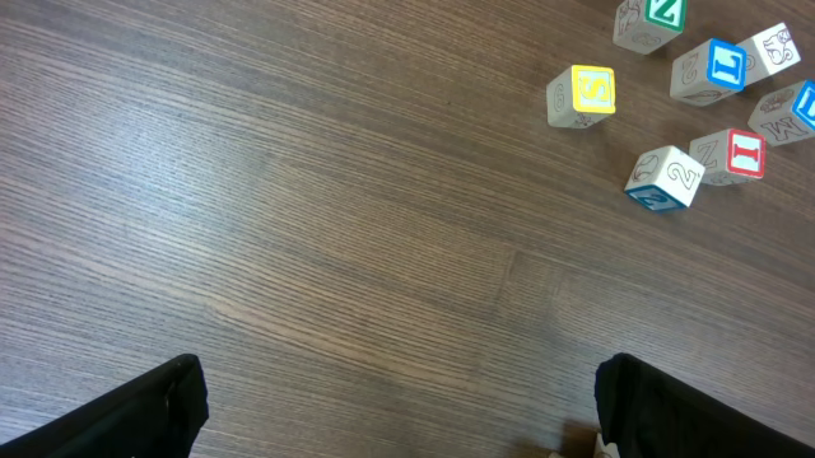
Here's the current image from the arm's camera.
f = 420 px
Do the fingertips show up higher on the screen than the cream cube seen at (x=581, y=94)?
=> No.
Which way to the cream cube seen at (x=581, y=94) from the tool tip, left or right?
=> Easy: right.
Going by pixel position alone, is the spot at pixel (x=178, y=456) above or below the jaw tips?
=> The spot at pixel (x=178, y=456) appears below the jaw tips in the image.
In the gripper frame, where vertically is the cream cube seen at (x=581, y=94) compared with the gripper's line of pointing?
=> You need 3.6 centimetres up.
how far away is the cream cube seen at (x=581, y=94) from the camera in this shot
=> 25.3 centimetres or so.
